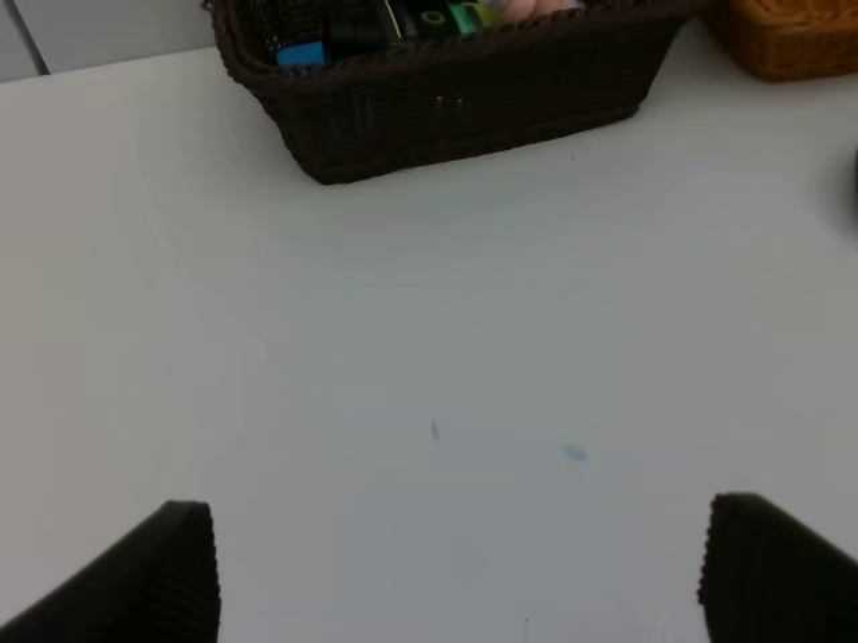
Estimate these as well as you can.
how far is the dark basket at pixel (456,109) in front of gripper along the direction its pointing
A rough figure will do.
0.39 metres
